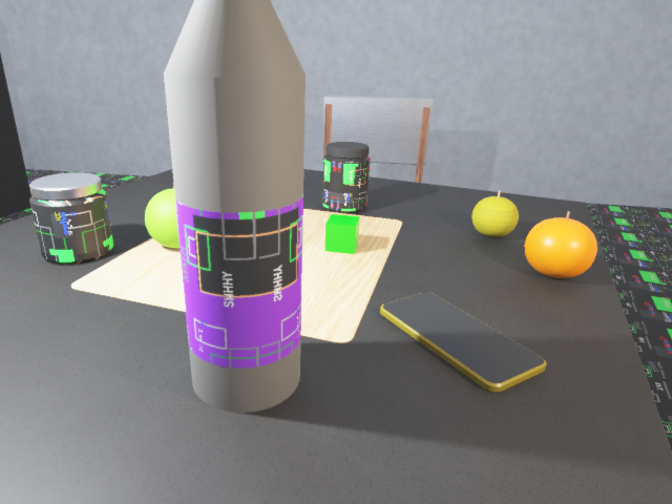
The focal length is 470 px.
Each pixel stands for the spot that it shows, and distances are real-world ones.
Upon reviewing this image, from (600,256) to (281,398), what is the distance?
50.0cm

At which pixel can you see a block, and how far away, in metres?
(341,233), 0.617 metres

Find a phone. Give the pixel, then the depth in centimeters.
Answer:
(464, 341), 43.5 centimeters

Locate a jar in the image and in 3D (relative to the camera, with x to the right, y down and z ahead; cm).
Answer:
(345, 176), at (1.4, -11.8, 75.0)

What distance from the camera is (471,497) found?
0.29 m

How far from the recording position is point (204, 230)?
0.957ft

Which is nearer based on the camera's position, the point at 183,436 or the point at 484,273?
the point at 183,436

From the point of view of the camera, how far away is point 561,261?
21.81 inches

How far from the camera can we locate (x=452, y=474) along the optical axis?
309mm

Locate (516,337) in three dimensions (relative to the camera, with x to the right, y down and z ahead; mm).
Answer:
(168, 80, 462)

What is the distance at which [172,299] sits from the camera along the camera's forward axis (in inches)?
19.33

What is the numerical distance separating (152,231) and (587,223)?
2.158ft

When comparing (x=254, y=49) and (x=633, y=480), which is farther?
(x=633, y=480)

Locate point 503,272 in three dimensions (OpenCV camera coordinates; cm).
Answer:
(20.2, 2.5, 59.6)

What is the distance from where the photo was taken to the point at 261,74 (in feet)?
0.85

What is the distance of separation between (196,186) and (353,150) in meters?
0.48

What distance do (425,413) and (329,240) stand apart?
30.7cm

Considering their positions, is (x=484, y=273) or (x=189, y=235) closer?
(x=189, y=235)

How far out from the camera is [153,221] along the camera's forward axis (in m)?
0.58

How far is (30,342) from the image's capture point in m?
0.41
